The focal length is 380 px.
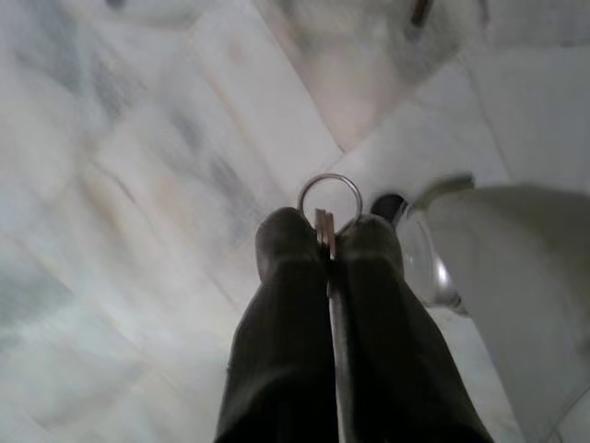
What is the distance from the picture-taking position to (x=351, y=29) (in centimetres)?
55.7

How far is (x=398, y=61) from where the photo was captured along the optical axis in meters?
0.56

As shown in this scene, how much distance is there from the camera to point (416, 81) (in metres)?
0.56

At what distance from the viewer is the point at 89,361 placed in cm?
76.9

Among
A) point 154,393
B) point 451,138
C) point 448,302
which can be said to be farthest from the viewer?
point 154,393

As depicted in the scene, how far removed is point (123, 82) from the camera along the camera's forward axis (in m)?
0.62

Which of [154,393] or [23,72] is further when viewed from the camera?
[154,393]

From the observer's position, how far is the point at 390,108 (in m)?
0.57

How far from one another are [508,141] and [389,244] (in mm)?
589

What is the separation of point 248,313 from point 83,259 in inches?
29.19

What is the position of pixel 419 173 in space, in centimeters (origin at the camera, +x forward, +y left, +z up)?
(58.7, -19.7, 7.7)

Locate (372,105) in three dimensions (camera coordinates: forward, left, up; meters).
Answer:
(0.574, -0.120, 0.182)

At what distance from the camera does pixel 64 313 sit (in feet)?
2.42

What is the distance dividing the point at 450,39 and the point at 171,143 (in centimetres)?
47.2

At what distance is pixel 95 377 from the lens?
783mm

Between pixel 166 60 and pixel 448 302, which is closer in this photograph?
pixel 448 302

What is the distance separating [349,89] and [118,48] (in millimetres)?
391
